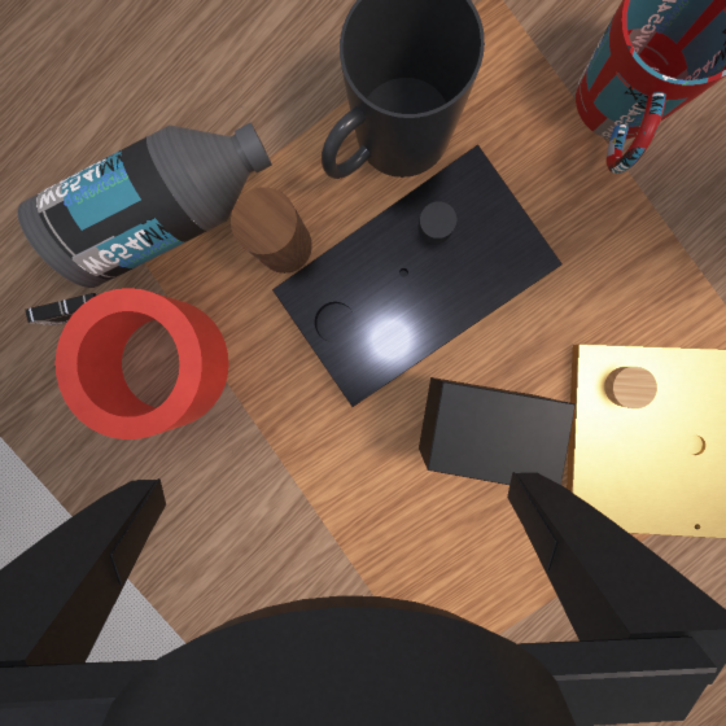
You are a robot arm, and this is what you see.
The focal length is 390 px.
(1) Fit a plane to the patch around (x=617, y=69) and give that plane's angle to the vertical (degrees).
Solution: around 4 degrees
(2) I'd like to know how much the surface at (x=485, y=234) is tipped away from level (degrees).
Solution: around 0 degrees
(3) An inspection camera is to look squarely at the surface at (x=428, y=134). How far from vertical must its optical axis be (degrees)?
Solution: around 87 degrees
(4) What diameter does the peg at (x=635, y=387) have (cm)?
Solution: around 3 centimetres
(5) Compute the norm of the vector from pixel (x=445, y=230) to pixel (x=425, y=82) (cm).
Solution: around 12 centimetres
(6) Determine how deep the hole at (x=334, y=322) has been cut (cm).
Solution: around 1 centimetre
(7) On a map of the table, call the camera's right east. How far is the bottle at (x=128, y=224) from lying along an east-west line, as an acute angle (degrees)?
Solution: around 25 degrees
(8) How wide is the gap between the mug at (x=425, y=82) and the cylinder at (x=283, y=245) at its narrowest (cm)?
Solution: around 3 centimetres
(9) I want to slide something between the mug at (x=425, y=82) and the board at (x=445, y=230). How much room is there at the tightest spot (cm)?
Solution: around 1 centimetre
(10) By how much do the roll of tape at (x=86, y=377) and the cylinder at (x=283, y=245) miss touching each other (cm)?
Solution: around 6 centimetres
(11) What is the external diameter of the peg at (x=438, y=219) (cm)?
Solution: around 3 centimetres
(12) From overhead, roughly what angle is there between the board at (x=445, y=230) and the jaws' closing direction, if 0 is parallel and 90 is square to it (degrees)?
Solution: around 34 degrees
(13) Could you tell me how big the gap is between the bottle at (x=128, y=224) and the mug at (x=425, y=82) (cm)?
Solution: around 4 centimetres
